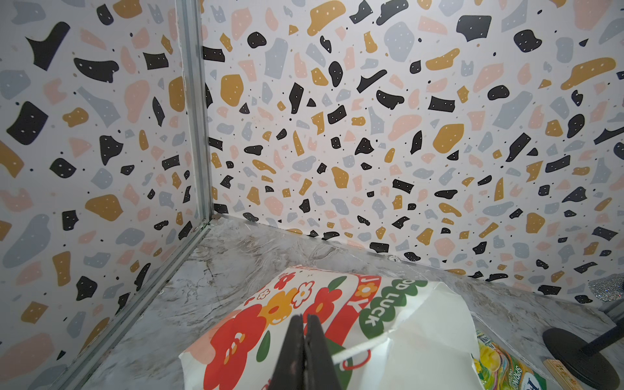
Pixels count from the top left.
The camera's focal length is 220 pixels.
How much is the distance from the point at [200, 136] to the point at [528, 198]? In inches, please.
31.7
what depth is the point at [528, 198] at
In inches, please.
20.6
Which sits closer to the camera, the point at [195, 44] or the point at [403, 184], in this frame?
point at [195, 44]
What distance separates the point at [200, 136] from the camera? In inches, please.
20.9
